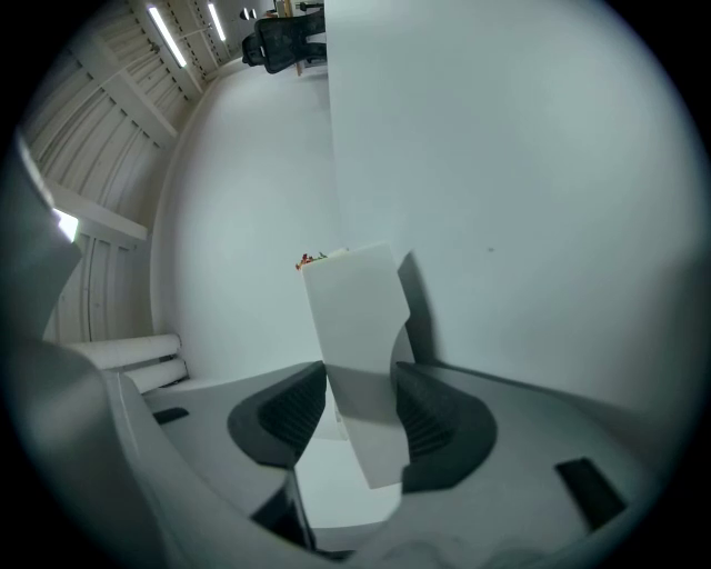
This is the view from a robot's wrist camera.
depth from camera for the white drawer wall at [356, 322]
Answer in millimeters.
105 mm
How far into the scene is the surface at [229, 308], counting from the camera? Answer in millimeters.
962 mm
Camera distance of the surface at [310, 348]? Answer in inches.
37.5 in
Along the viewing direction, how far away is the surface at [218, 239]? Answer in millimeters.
952 mm
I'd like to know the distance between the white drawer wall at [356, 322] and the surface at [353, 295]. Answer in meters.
0.018 m
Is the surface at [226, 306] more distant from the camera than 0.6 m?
yep
